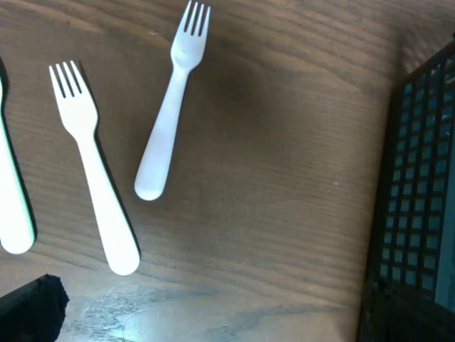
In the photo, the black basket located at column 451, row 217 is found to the right of the gripper.
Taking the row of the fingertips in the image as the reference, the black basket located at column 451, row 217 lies above it.
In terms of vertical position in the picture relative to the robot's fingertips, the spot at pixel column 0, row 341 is further down.
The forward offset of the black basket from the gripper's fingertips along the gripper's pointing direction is 3.4 inches.
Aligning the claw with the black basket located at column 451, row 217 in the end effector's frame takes 5.5 inches to the right and 1.2 inches down.
